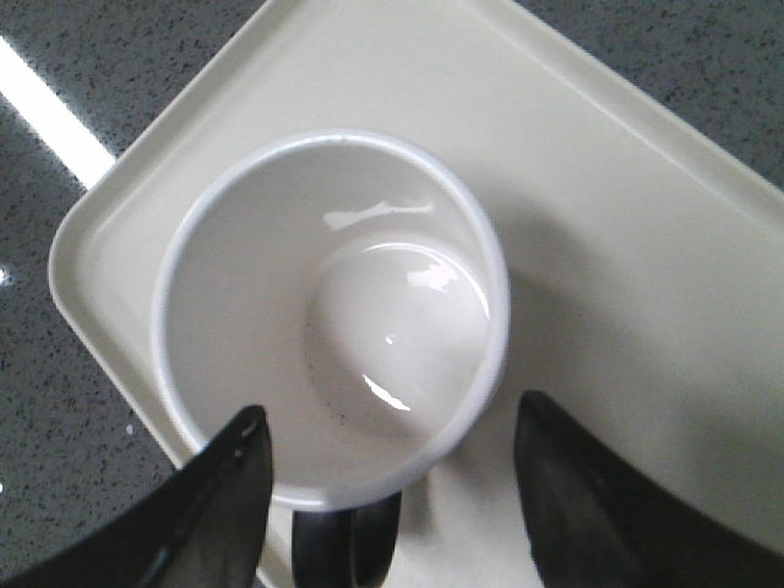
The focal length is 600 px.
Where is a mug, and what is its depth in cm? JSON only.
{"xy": [333, 282], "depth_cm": 22.3}
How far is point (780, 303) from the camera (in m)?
0.204
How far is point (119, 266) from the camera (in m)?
0.268
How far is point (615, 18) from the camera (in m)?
0.238
